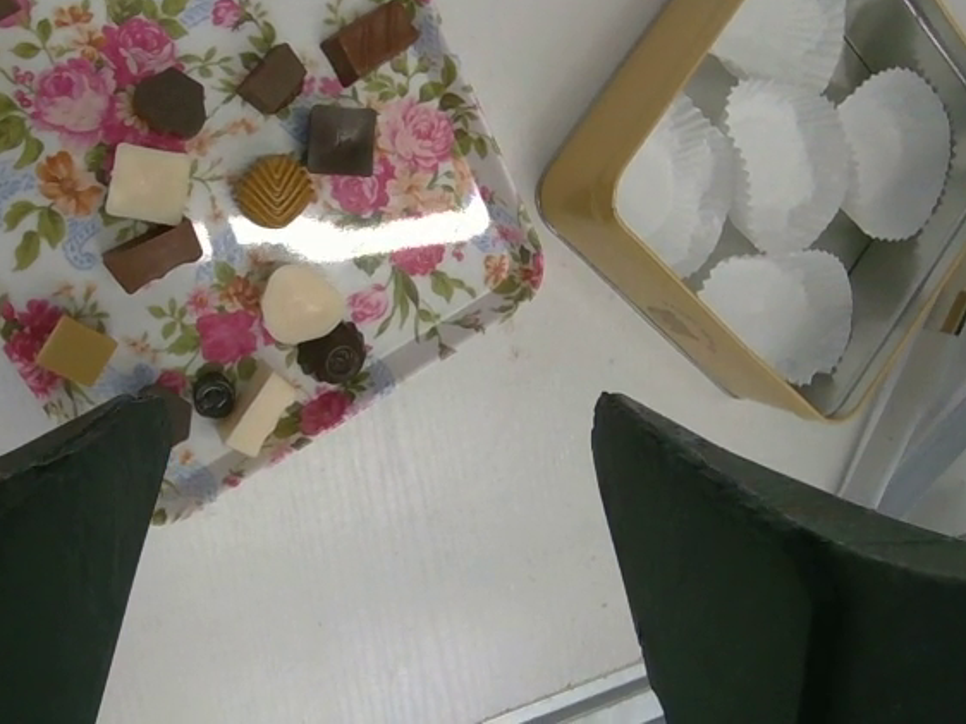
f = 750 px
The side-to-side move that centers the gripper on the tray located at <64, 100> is 12.0 cm to the left.
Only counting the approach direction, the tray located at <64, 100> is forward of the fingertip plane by 16.2 cm.
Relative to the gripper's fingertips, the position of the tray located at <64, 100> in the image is higher.
